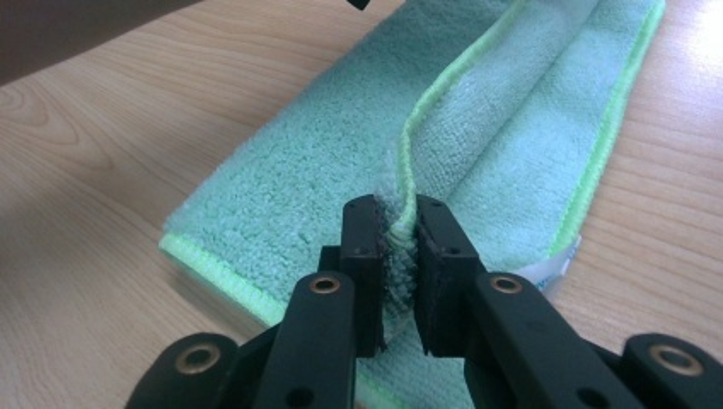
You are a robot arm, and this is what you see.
Along the viewing direction, how far away is the surface at (648, 63)? Approximately 17.6cm.
the surface at (152, 181) or the surface at (251, 179) nearer to camera Pretty sure it's the surface at (251, 179).
So how far is the surface at (251, 179) from the surface at (648, 63)? Somewhere around 19.2cm.
Which sits further from the lens, the surface at (469, 174) or the surface at (205, 126)? The surface at (205, 126) is farther.
Which is the closer of the two, the surface at (329, 222) or the surface at (585, 120)? Pretty sure it's the surface at (329, 222).
The surface at (585, 120) from the surface at (205, 126), distance? It's about 18.2cm.
